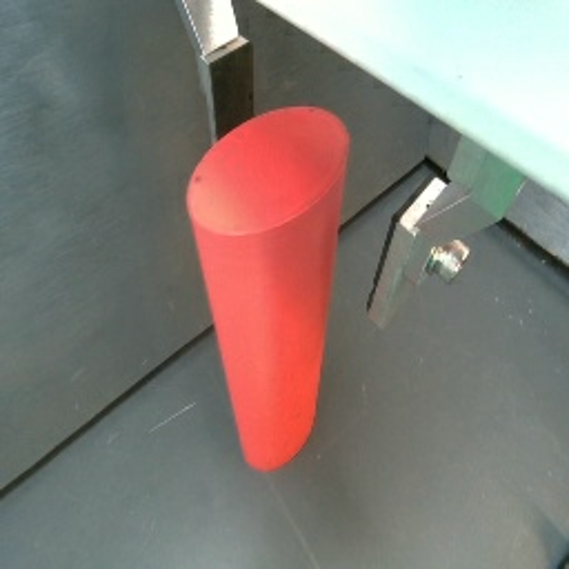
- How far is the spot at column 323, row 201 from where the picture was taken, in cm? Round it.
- 10 centimetres.
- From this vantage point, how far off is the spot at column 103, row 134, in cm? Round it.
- 21 centimetres.
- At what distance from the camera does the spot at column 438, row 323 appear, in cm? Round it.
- 25 centimetres.
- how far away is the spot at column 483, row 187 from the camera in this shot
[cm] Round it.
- 9 centimetres.
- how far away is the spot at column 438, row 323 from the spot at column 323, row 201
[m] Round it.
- 0.19 metres.
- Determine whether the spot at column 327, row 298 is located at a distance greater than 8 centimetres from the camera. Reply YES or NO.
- YES.
